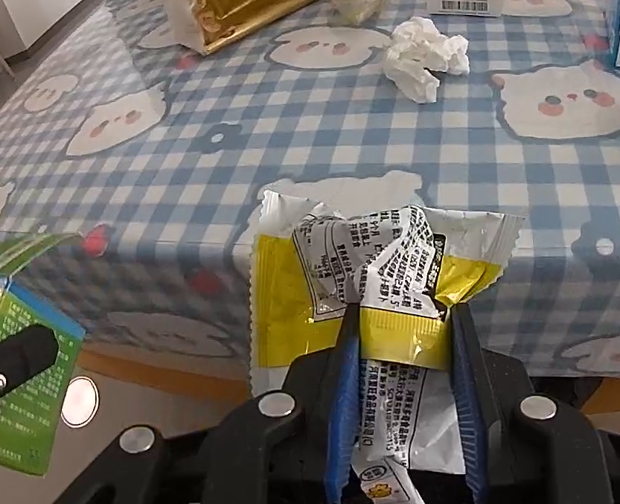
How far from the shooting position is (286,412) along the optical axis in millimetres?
77

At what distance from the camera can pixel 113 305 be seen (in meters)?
0.314

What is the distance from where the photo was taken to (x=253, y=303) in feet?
0.501

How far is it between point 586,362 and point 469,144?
0.166 meters

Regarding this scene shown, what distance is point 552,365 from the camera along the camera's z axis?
0.268 meters

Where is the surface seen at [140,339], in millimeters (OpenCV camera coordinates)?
(-149, 76, 374)

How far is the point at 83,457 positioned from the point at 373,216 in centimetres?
81.7

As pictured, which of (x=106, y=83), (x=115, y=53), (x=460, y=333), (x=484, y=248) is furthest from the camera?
(x=115, y=53)

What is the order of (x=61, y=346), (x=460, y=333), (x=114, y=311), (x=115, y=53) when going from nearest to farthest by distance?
(x=460, y=333) → (x=61, y=346) → (x=114, y=311) → (x=115, y=53)

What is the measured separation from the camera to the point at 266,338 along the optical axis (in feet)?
0.486

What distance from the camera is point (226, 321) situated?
28.6 centimetres

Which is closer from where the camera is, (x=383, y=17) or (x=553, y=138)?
(x=553, y=138)

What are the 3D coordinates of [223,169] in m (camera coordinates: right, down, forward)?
(-0.053, -0.048, 0.272)

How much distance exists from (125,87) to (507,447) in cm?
42.2

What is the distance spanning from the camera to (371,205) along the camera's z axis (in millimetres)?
224

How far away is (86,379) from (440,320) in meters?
0.859

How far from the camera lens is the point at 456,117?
24.8 centimetres

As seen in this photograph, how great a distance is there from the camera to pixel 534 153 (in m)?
0.216

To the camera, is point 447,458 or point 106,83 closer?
point 447,458

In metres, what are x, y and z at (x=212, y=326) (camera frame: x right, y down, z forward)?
(-0.066, 0.050, 0.300)

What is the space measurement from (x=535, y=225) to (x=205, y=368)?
0.416 meters

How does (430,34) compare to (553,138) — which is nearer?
(553,138)

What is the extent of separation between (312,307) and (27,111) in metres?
0.475
